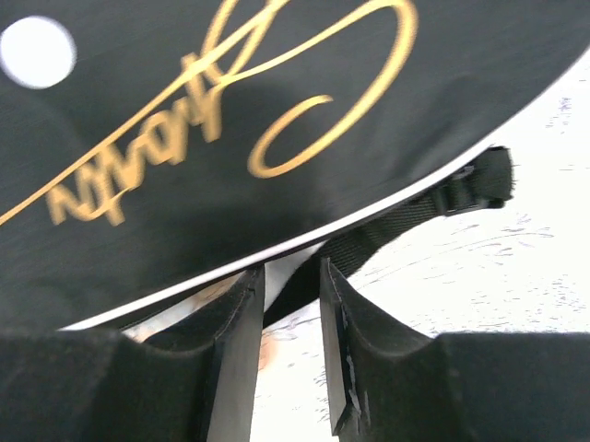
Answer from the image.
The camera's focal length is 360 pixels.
[request] Where along the depth axis is the surface at (359, 337), counting from the camera? Tell me briefly.
[reply] Estimated at 0.075 meters.
[request] If I'm looking through this camera, how far away is the surface at (231, 220)? Tell me briefly.
[reply] The depth is 0.145 meters.
[request] What's the distance from my viewpoint to the surface at (480, 262)? Tell me briefly.
[reply] Estimated at 0.175 meters.
[request] In this photo, does the surface at (552, 145) lie less than 0.32 meters from the point the shot was taken from? True or false?
[reply] true
[request] What depth does the camera see the surface at (83, 231) at? Tell me briefly.
[reply] Its depth is about 0.144 meters.
[request] what is distance of the surface at (302, 359) to the camera
Tell me briefly.
[reply] It's roughly 0.176 meters from the lens.
[request] How far does the surface at (550, 134) lie from the point of view of this shot? Tell me briefly.
[reply] 0.163 meters.
